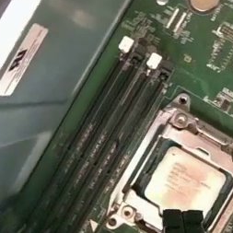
Question: Range to point column 7, row 190?
Answer: about 24.5 cm

Question: Range to the cover at column 181, row 128?
Answer: about 23.6 cm

Question: Range to point column 182, row 13?
Answer: about 23.7 cm

